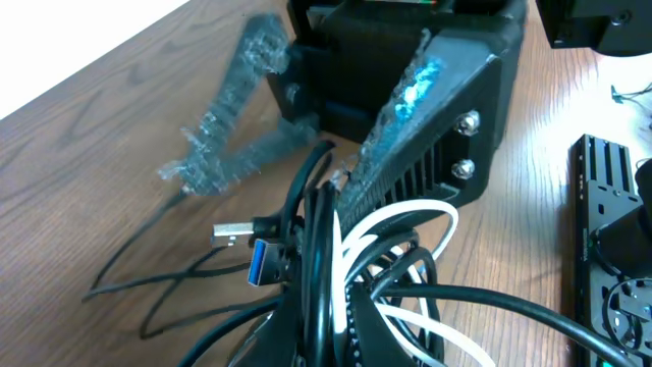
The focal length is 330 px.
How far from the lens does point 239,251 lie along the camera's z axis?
1.171 feet

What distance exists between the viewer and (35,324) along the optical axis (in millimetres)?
301

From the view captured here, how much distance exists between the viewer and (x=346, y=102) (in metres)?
0.16

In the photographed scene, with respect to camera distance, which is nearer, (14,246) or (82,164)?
(14,246)

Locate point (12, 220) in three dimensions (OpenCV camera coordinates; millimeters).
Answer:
(-345, 40, 359)

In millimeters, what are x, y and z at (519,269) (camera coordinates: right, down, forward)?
(215, 96, 369)

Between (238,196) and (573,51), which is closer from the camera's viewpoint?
(238,196)

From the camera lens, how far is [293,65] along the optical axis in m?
0.15

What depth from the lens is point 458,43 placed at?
0.318 ft

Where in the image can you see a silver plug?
(234, 234)

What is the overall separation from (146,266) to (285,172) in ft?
0.61

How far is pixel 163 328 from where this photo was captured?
307 millimetres

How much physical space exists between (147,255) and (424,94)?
0.35 metres

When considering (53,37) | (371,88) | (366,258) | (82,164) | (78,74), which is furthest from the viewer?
(78,74)

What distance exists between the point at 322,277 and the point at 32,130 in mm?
537

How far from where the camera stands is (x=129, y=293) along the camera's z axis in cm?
32.3

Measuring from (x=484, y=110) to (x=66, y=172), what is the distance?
1.557 feet

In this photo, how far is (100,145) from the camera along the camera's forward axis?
0.43m
